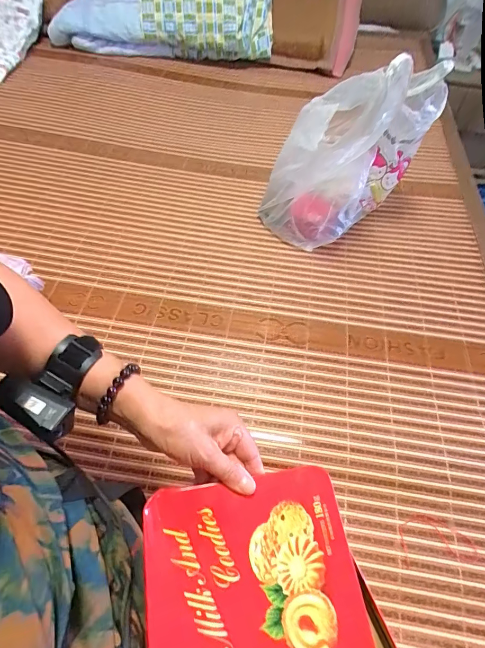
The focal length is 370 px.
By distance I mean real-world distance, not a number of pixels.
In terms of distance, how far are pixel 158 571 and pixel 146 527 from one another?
35 millimetres

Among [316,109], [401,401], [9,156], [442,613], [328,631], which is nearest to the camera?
[328,631]

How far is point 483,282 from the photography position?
26.10 inches

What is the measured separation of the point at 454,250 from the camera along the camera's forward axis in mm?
707

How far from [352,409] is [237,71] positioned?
3.365 ft

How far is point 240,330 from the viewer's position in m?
0.592

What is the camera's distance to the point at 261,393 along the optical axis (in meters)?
0.536

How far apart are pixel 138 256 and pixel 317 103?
16.03 inches

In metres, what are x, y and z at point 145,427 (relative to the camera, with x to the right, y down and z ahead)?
(-0.086, 0.092, 0.332)

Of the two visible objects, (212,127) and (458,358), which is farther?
(212,127)

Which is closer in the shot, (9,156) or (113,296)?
(113,296)

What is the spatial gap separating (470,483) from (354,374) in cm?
19.2

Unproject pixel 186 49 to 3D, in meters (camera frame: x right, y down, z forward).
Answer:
(-0.157, -0.765, 1.041)

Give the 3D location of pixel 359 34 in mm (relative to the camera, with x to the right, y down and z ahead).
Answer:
(366, -904, 1166)

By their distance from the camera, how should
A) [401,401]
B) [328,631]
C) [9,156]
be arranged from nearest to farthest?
[328,631] → [401,401] → [9,156]

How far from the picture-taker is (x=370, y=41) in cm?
118.7

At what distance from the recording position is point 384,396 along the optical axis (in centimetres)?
53.4

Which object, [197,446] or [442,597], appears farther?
[442,597]

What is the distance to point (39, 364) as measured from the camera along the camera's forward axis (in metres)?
0.340

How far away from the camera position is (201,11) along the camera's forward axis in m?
0.957

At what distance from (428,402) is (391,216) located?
1.328 feet

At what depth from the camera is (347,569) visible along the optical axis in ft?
1.078

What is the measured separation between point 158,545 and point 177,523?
0.023 meters
